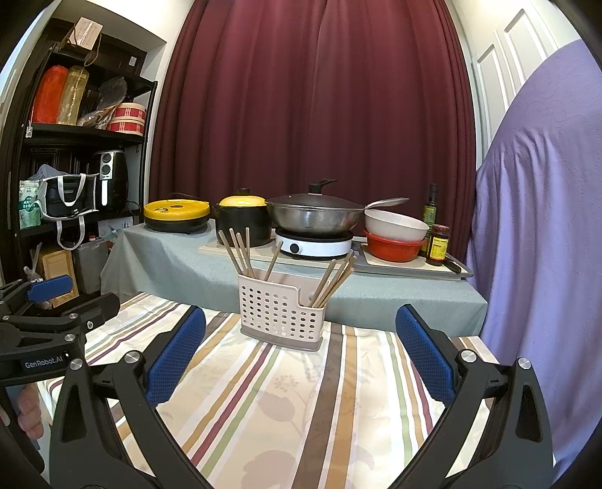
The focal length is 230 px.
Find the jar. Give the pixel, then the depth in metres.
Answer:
(438, 245), 0.656 metres

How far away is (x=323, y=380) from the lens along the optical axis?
0.37m

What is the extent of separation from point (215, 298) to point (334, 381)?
0.45 metres

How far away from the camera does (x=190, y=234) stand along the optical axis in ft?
2.82

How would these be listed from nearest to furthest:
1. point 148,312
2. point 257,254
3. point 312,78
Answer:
point 148,312, point 257,254, point 312,78

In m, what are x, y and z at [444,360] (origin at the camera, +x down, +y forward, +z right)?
(0.045, 0.067, 0.055)

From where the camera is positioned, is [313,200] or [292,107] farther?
[292,107]

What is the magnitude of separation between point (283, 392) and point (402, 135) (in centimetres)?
110.6

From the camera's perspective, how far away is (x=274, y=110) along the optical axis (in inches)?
40.70

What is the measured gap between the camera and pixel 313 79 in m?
0.93

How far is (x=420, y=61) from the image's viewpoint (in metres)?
0.81

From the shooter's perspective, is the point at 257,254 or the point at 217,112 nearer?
the point at 257,254

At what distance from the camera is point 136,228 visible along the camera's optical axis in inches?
31.35

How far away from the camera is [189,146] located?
1.15 metres

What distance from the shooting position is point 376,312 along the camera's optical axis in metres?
0.58

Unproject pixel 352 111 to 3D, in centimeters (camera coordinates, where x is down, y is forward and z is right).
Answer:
(-62.3, 95.1, 24.4)

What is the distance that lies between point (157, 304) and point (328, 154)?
93.5cm

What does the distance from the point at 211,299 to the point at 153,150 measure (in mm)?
1023
